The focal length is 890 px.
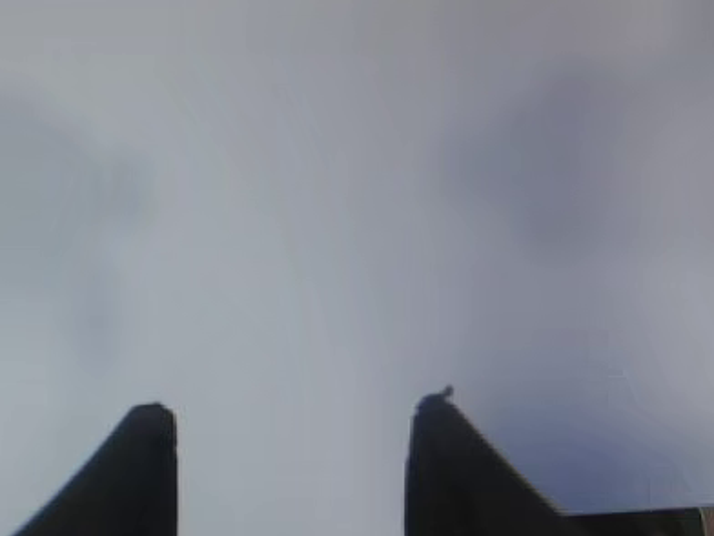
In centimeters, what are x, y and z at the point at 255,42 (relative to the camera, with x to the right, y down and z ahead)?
(-3.6, -8.0, 31.4)

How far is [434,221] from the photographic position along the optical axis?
0.325 metres

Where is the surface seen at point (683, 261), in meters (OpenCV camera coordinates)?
(0.119, -0.003, 0.343)

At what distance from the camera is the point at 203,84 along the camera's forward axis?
310 mm

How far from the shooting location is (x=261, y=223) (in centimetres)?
31.3

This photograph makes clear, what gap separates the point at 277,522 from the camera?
31.2 cm

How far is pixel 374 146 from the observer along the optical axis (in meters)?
0.321

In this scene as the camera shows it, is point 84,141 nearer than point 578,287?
Yes

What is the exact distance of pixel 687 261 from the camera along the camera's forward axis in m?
0.343

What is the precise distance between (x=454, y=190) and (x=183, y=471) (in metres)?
0.137

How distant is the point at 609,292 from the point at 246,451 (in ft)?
0.468

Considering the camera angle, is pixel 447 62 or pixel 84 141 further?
pixel 447 62

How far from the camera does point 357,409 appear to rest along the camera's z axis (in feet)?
1.045

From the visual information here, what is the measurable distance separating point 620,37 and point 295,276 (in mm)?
150

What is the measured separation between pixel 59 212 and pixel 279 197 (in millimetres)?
76

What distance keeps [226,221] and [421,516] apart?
21.0cm

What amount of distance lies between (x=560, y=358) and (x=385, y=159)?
3.75 inches

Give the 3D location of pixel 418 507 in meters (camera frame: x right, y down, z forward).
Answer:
(0.007, 0.030, 0.115)

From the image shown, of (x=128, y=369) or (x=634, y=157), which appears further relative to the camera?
(x=634, y=157)

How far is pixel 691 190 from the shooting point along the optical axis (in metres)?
0.344

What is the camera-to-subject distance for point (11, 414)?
296mm
